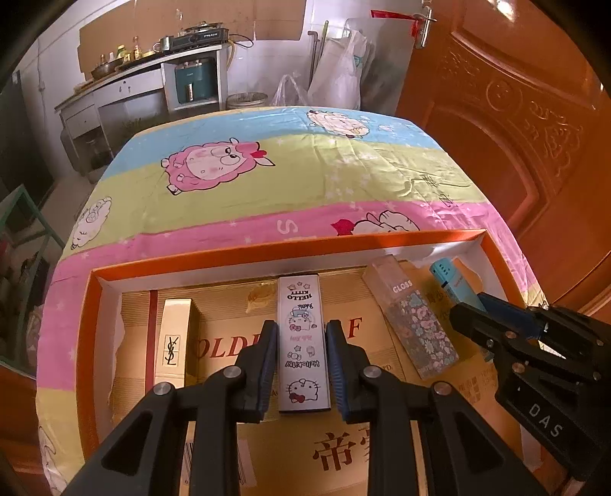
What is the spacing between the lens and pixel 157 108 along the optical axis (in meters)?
1.115

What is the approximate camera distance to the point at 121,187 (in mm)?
200

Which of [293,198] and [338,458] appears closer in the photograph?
[338,458]

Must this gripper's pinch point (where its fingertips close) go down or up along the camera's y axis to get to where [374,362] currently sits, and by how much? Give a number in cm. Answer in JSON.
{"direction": "down", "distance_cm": 2.1}

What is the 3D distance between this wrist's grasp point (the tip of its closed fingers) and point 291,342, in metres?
0.018

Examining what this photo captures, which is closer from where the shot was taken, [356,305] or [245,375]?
[245,375]

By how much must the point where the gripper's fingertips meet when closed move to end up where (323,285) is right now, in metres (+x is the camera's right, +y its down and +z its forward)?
(0.013, -0.022, 0.018)

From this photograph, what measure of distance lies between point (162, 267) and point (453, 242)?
0.205 metres

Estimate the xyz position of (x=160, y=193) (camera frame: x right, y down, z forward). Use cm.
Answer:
(-14.1, -7.3, 19.3)

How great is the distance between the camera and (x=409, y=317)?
0.121 meters

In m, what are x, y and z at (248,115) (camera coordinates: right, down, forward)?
(-0.086, -0.237, 0.304)

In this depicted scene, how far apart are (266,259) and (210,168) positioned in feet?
0.498

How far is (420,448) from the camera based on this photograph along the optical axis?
9.2cm

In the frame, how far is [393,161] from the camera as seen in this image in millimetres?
255

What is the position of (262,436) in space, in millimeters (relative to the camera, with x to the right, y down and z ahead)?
(-21, 86, 94)

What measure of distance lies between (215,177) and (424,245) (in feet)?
0.647

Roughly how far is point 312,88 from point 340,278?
136.7cm

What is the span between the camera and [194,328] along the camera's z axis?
11.8cm

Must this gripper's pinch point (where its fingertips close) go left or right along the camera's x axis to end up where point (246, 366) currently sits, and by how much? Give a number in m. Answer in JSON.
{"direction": "left", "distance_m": 0.021}

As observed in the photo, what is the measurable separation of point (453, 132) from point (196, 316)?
0.749 m

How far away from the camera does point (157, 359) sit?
9.5cm

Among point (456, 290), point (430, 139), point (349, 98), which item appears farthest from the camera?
point (349, 98)

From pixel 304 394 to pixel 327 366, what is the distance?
1.8cm

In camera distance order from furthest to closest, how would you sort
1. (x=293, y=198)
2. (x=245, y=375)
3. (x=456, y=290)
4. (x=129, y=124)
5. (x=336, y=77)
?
(x=129, y=124) → (x=336, y=77) → (x=293, y=198) → (x=456, y=290) → (x=245, y=375)

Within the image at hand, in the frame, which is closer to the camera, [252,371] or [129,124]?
[252,371]

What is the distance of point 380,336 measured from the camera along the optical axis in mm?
133

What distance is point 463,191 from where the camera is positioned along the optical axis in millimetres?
246
